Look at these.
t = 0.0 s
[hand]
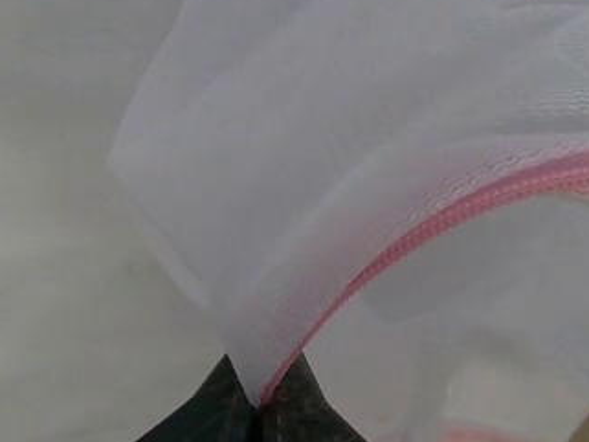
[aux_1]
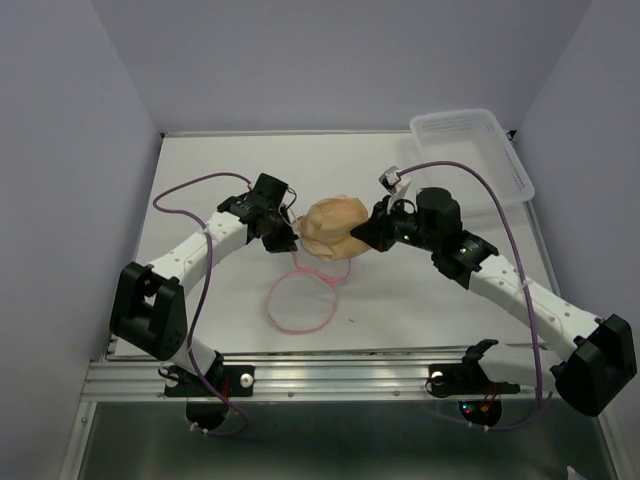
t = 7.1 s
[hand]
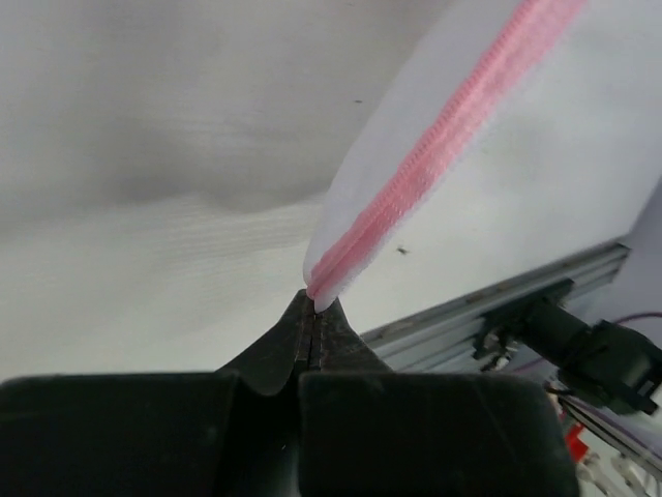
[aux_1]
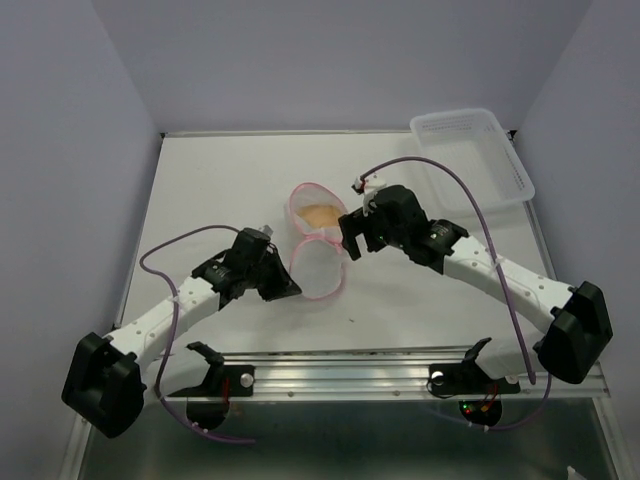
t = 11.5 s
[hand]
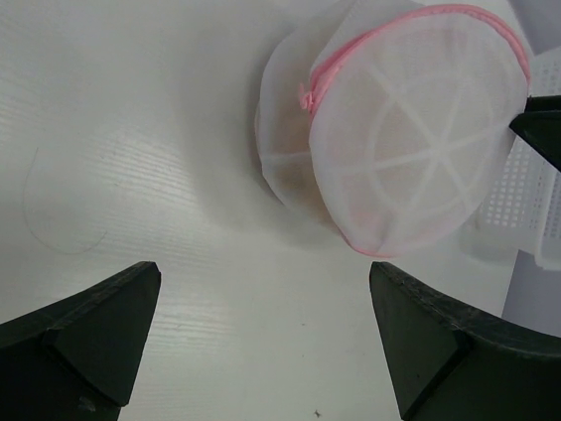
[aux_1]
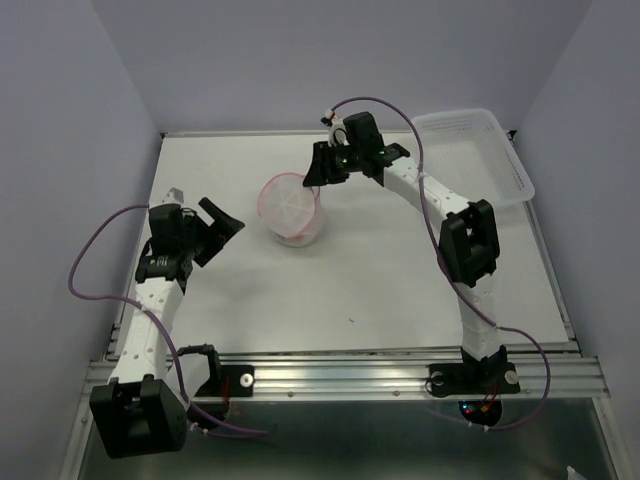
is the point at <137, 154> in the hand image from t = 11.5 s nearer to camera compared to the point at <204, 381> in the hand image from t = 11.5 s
Yes.

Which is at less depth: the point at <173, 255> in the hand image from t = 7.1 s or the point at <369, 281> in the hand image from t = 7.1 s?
The point at <173, 255> in the hand image from t = 7.1 s.

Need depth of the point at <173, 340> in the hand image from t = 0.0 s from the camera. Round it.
25 centimeters.

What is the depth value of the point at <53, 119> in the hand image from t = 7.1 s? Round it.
13 centimeters.

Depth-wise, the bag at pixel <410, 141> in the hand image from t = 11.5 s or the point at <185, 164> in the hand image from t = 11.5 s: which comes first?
The bag at pixel <410, 141> in the hand image from t = 11.5 s.

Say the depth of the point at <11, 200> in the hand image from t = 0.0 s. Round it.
21 centimeters.

